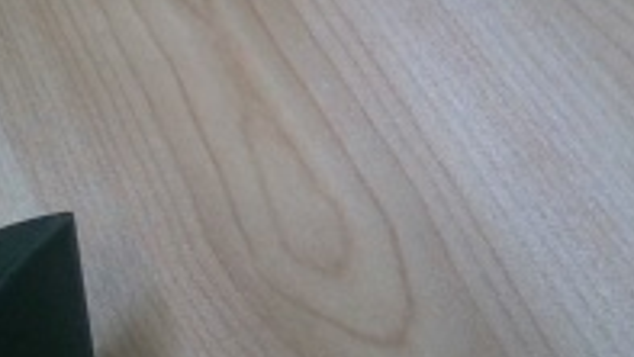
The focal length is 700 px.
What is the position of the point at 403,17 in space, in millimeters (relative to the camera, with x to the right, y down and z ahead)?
(21, -38, 167)

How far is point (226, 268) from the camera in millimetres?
138

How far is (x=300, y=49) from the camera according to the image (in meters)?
0.163

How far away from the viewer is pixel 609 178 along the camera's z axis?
0.145 metres

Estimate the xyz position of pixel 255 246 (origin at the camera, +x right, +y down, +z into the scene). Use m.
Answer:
(-0.012, 0.013, 0.140)

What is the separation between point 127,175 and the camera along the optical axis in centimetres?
14.9

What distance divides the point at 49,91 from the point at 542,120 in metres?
0.109

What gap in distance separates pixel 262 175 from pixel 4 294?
7.7 centimetres

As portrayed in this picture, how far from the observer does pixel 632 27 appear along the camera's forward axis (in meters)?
0.163

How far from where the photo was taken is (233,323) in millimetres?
133

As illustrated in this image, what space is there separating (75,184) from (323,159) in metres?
0.052

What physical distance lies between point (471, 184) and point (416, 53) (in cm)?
3.6

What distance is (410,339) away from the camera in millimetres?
130

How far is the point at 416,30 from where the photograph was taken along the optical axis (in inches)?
6.48

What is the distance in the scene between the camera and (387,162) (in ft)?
0.487

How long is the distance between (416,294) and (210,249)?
0.042m

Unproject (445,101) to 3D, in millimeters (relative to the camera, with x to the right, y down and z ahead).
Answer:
(29, -17, 155)

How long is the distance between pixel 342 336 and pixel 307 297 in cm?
1.0
